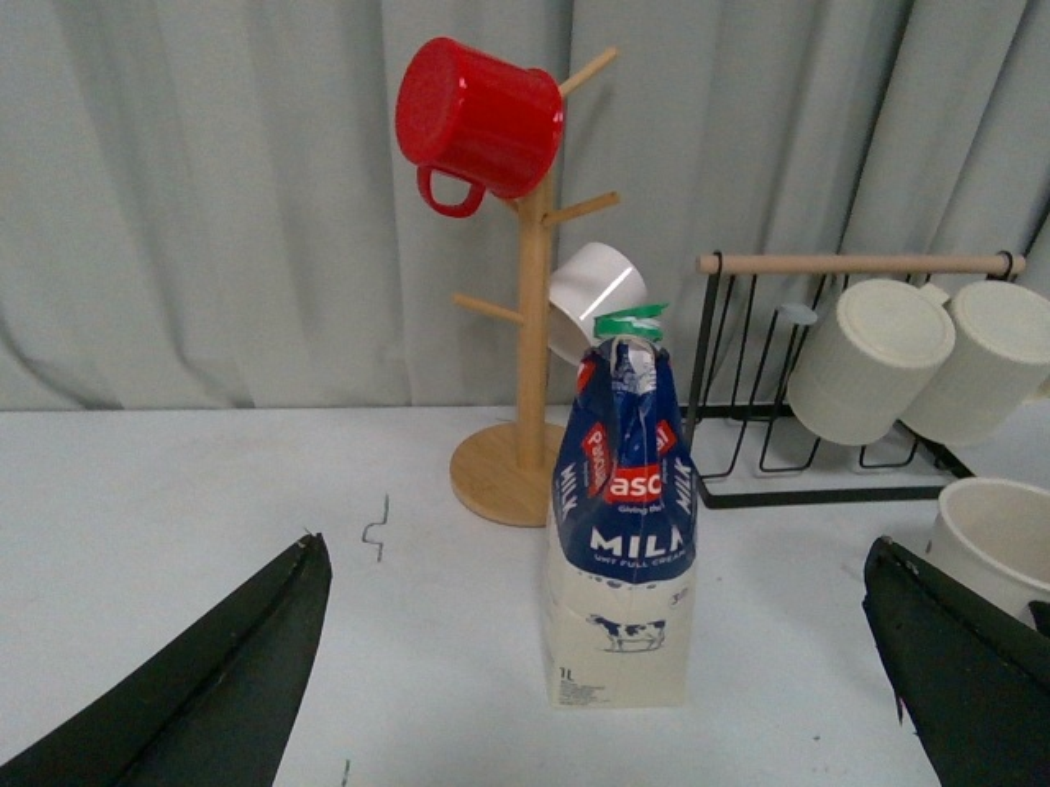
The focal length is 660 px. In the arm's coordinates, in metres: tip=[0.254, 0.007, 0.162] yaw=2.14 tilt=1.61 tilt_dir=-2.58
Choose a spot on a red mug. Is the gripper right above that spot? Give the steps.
Red mug: at (479, 118)
Where the gripper would land: below the image
Error right in the image ≈ -0.031 m
Error up in the image ≈ 0.281 m
Image right, in the arm's axes = (cos(yaw), sin(yaw)) = (cos(2.14), sin(2.14)) = (-0.539, 0.842)
Image up, in the arm's axes = (-sin(yaw), cos(yaw)) = (-0.842, -0.539)
Move = error right × image right + error up × image up = -0.031 × (-0.539, 0.842) + 0.281 × (-0.842, -0.539) = (-0.220, -0.178) m
New position = tip + move = (0.254, 0.007) + (-0.220, -0.178) = (0.034, -0.171) m
Length of the move = √((-0.220)² + (-0.178)²) = 0.283 m
Lined up (within 0.02 m)? 0.283 ≥ 0.02, so no
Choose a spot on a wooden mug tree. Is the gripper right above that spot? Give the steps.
Wooden mug tree: at (501, 468)
Where the gripper would land: below the image
Error right in the image ≈ -0.017 m
Error up in the image ≈ 0.354 m
Image right, in the arm's axes = (cos(yaw), sin(yaw)) = (cos(2.14), sin(2.14)) = (-0.539, 0.842)
Image up, in the arm's axes = (-sin(yaw), cos(yaw)) = (-0.842, -0.539)
Move = error right × image right + error up × image up = -0.017 × (-0.539, 0.842) + 0.354 × (-0.842, -0.539) = (-0.289, -0.205) m
New position = tip + move = (0.254, 0.007) + (-0.289, -0.205) = (-0.035, -0.198) m
Length of the move = √((-0.289)² + (-0.205)²) = 0.354 m
Lined up (within 0.02 m)? 0.354 ≥ 0.02, so no
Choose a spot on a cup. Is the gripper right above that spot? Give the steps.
Cup: at (873, 353)
Where the gripper would land: below the image
Error right in the image ≈ 0.213 m
Error up in the image ≈ 0.291 m
Image right, in the arm's axes = (cos(yaw), sin(yaw)) = (cos(2.14), sin(2.14)) = (-0.539, 0.842)
Image up, in the arm's axes = (-sin(yaw), cos(yaw)) = (-0.842, -0.539)
Move = error right × image right + error up × image up = 0.213 × (-0.539, 0.842) + 0.291 × (-0.842, -0.539) = (-0.360, 0.022) m
New position = tip + move = (0.254, 0.007) + (-0.360, 0.022) = (-0.106, 0.029) m
Length of the move = √((-0.360)² + 0.022²) = 0.361 m
Lined up (within 0.02 m)? 0.361 ≥ 0.02, so no
